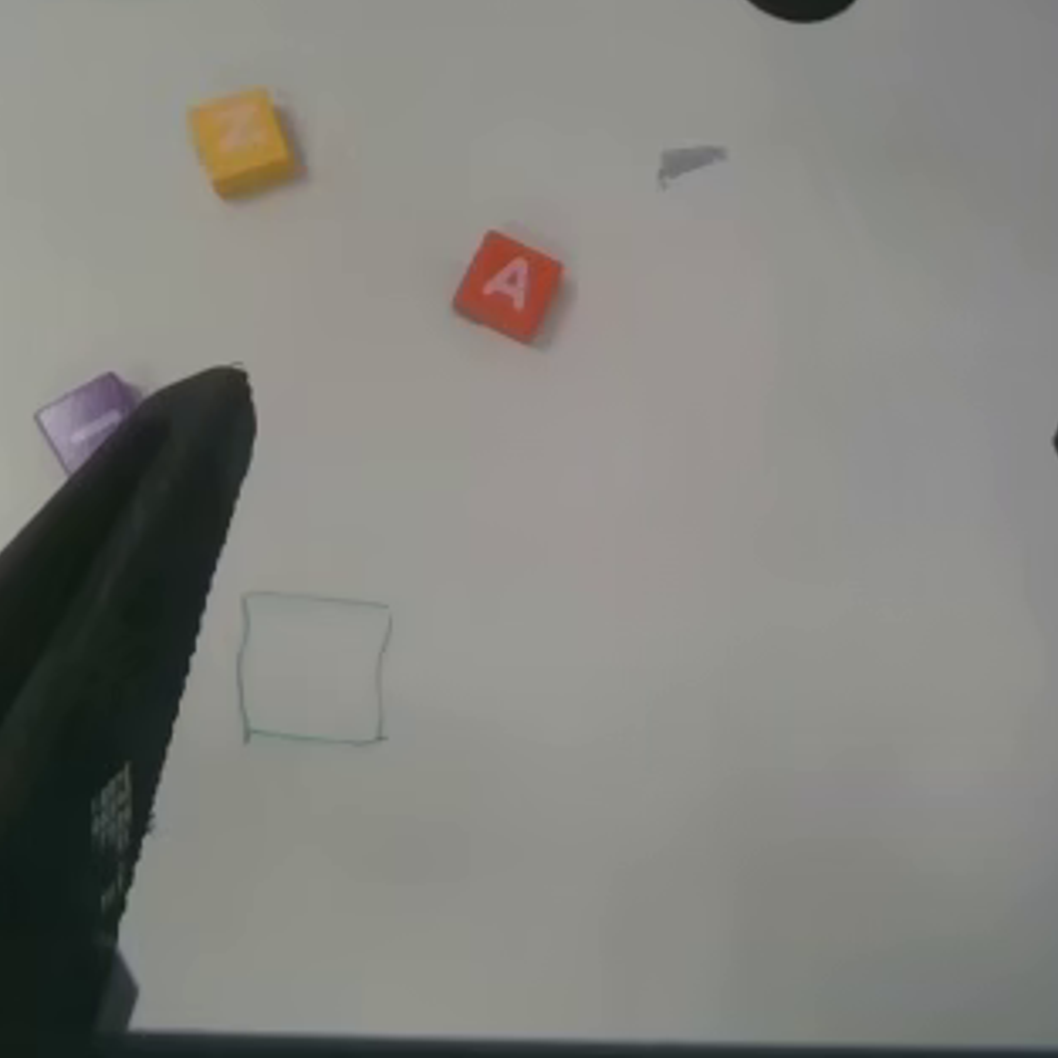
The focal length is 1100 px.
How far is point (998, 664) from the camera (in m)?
0.401
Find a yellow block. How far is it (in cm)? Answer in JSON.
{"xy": [234, 130], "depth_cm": 39.1}
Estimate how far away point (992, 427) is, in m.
0.418
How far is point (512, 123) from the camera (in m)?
0.421
